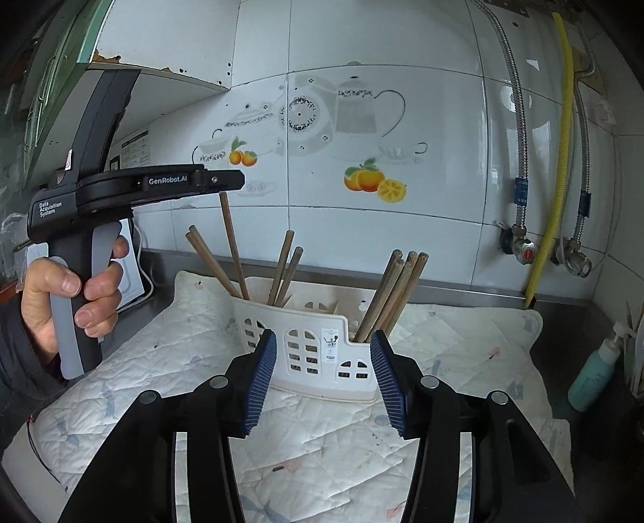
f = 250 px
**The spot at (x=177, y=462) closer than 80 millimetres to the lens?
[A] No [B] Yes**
[A] No

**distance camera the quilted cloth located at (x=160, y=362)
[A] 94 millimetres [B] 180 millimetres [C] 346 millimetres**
[C] 346 millimetres

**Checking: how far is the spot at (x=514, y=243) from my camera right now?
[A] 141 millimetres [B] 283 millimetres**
[B] 283 millimetres

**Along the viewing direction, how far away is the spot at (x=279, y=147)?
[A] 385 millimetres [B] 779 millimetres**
[A] 385 millimetres

